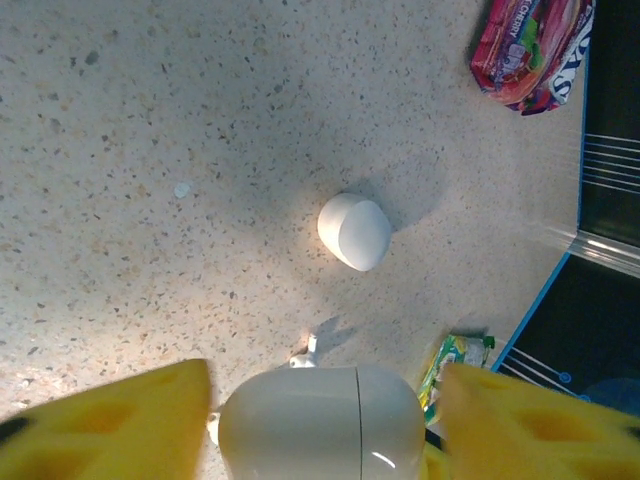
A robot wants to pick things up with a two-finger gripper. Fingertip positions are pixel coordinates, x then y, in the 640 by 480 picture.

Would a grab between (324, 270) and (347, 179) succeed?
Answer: Yes

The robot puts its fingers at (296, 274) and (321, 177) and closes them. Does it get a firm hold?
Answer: No

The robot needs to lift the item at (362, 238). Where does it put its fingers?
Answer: [[317, 265], [373, 193]]

